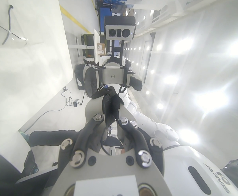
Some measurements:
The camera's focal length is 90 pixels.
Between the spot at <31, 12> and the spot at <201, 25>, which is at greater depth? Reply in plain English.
It's the spot at <201, 25>.
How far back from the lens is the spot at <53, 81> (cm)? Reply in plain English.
The spot at <53, 81> sits about 34.6 cm away.
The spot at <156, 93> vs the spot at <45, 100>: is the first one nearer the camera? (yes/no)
no
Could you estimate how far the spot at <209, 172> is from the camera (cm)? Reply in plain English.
Roughly 31.6 cm.
